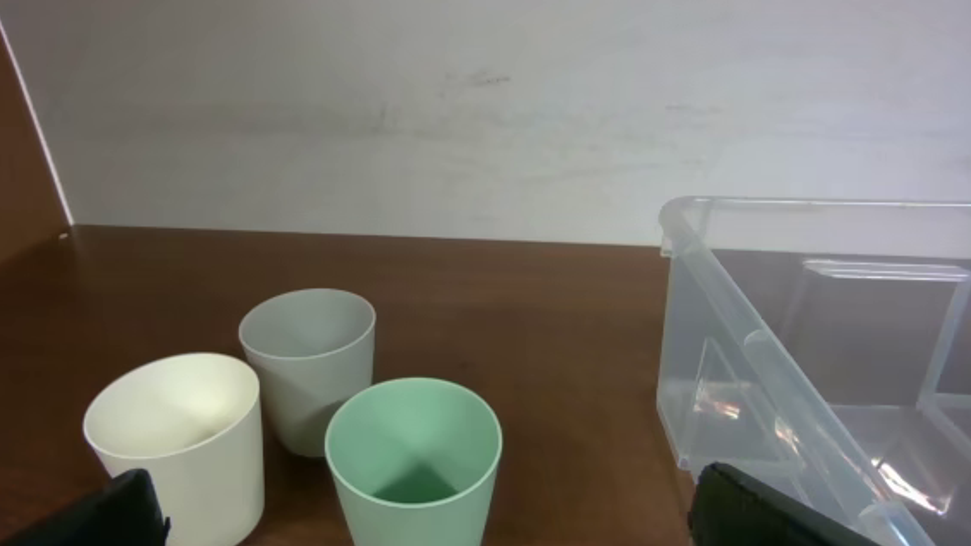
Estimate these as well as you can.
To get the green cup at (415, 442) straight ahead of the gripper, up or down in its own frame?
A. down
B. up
A
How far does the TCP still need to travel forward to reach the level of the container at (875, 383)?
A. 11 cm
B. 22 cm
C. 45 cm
B
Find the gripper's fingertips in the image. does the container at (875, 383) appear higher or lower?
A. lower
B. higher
B
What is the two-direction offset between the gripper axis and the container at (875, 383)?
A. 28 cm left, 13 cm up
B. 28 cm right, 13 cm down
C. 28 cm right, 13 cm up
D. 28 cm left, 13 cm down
B
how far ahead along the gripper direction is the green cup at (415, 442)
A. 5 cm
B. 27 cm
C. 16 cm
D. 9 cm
C
